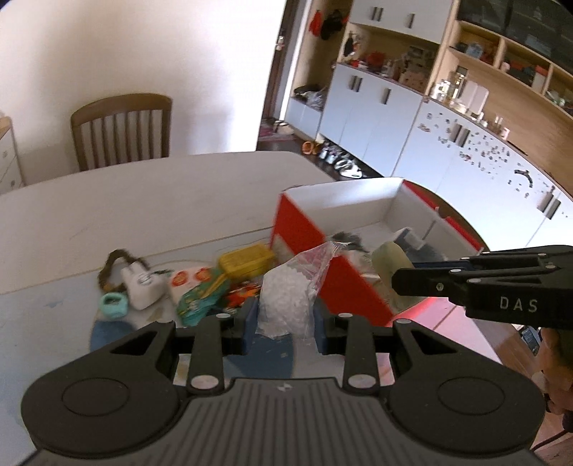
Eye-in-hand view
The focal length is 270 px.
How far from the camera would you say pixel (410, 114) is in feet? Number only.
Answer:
5.7
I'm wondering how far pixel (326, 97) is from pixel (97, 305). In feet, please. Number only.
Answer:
8.7
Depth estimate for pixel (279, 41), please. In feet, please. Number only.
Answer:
7.9
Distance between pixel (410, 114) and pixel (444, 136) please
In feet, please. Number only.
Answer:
1.1
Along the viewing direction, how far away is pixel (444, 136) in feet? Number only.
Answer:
5.1
